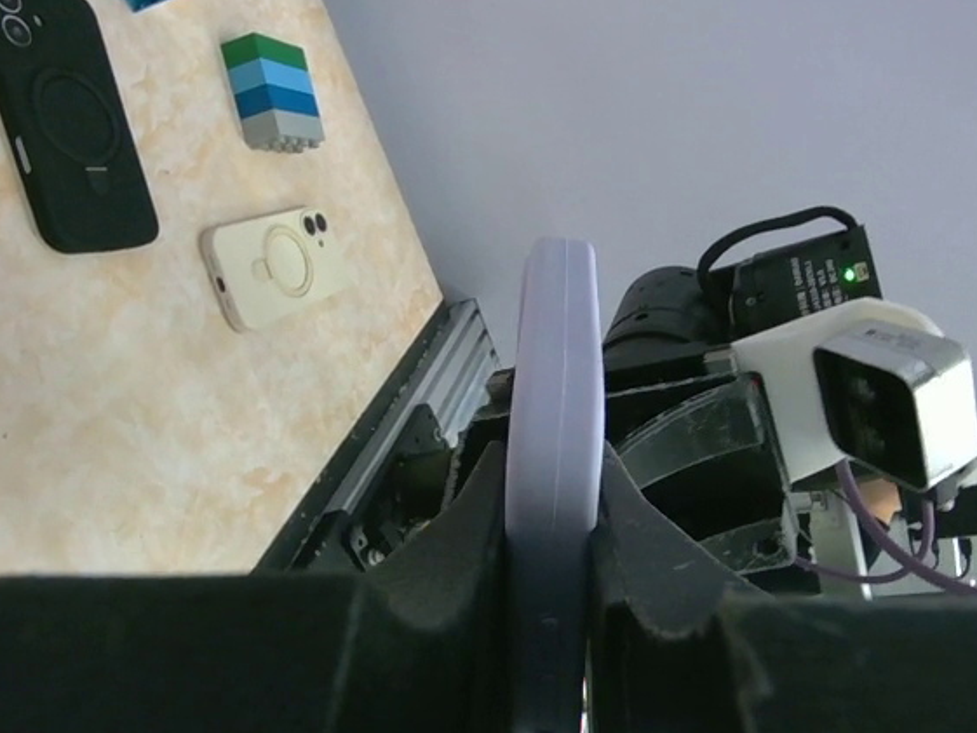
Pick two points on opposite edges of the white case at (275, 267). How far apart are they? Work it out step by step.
Actual size ≈ 7.4 cm
Edges: (262, 218), (288, 314)
Apparent size = √((288 - 262)² + (314 - 218)²) = 99 px
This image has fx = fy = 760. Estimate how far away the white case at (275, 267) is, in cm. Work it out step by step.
Depth = focal length · actual size / apparent size = 760 · 7.4 / 99 = 56.8 cm
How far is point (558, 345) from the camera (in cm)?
11.0
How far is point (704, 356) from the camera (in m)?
0.248
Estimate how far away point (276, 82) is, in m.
0.575
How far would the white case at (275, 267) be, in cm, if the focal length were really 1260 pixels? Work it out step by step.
Depth = focal length · actual size / apparent size = 1260 · 7.4 / 99 = 94.2 cm
